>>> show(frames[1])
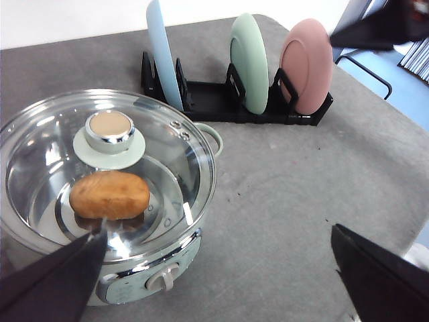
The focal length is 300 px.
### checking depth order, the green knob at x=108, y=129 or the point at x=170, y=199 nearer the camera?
green knob at x=108, y=129

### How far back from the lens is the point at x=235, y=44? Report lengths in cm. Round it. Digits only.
61

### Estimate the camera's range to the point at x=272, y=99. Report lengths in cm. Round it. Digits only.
74

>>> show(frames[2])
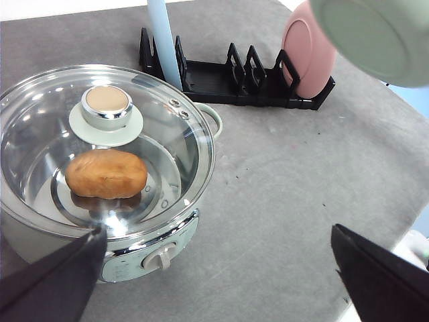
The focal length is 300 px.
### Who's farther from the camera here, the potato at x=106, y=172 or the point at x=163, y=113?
point at x=163, y=113

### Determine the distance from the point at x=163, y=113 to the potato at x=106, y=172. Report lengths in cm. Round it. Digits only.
12

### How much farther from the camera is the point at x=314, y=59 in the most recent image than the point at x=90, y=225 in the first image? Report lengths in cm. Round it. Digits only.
20

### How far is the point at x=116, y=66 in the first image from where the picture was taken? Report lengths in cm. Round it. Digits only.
69

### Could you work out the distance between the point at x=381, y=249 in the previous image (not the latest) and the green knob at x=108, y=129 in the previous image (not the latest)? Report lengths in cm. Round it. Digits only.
27

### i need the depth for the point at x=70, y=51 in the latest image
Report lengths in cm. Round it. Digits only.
62

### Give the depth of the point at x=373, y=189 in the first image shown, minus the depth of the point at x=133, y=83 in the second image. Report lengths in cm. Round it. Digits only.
22

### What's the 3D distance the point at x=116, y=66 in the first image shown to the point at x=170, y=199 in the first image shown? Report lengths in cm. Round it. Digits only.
39

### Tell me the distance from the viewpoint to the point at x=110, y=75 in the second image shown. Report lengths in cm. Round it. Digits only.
41

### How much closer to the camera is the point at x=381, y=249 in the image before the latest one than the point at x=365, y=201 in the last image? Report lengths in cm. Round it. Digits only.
49

